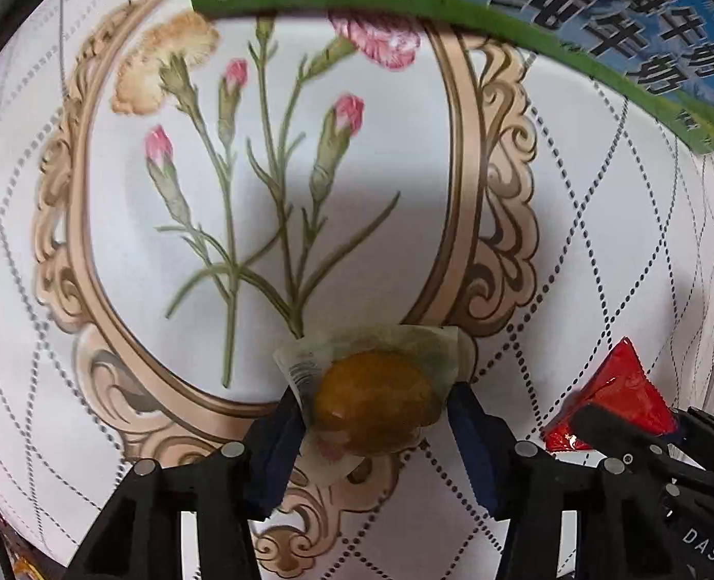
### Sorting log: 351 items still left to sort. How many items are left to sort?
There are 351 items left to sort.

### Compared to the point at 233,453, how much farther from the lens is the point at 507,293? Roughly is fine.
3 centimeters

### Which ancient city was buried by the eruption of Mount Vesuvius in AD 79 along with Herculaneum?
Pompeii was buried by that eruption.

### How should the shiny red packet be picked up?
Gently, without crushing it

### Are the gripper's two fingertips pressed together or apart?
The two fingertips are apart.

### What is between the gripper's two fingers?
A round brown item in a clear wrapper

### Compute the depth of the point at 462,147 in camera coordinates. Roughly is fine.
9 centimeters

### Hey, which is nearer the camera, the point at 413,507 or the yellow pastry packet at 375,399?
The yellow pastry packet at 375,399

